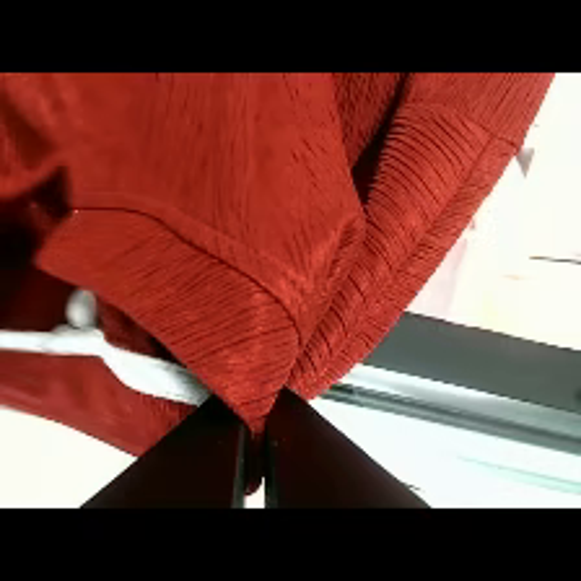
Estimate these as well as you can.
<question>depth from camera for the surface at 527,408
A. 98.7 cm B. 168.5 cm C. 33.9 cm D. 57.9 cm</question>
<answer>C</answer>
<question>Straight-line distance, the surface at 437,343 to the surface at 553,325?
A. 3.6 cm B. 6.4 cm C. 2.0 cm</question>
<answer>B</answer>
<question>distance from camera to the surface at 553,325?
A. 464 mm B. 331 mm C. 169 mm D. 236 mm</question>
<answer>B</answer>
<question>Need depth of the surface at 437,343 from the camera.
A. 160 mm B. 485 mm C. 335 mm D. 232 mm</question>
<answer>C</answer>
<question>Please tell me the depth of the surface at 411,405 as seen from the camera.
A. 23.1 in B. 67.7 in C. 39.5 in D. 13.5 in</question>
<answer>D</answer>
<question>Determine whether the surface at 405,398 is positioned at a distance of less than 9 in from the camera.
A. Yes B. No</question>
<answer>B</answer>
